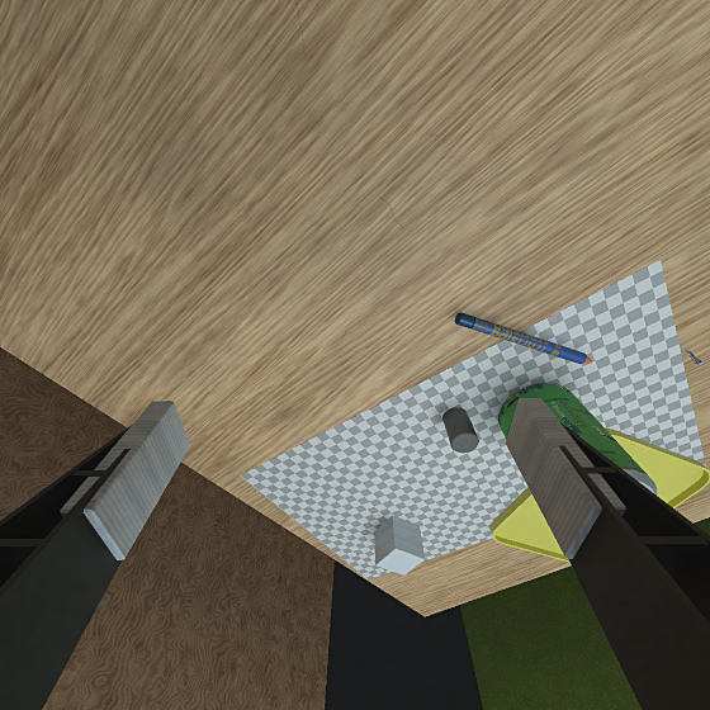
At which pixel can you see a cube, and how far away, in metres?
[398,545], 0.387 metres

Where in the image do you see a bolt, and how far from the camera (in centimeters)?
[694, 358], 29.4 centimeters

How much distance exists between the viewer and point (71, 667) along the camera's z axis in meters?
0.383

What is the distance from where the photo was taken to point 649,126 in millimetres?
213

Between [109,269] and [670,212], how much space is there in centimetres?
42.8

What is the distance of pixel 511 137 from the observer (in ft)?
0.712

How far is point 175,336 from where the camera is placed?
0.970ft

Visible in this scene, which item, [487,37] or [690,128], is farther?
[690,128]

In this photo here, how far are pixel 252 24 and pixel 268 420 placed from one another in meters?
0.303

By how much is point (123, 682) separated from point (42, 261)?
1.650ft

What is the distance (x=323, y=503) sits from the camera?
0.410m

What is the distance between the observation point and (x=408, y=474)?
38.1 centimetres

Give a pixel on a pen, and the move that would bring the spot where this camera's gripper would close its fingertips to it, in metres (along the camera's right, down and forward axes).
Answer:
(521, 339), offset (0.144, -0.036, 0.170)

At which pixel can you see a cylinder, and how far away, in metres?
[460, 430], 0.302 metres

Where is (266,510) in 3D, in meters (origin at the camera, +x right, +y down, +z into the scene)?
(-0.112, 0.197, 0.419)

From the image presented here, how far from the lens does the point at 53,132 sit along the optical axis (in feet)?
0.721

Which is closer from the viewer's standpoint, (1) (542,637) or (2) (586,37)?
(2) (586,37)

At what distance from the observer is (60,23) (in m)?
0.193

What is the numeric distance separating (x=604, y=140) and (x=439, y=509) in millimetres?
391

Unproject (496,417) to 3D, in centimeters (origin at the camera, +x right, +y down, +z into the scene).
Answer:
(14.4, 6.4, 33.6)

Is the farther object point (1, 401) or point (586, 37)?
point (1, 401)
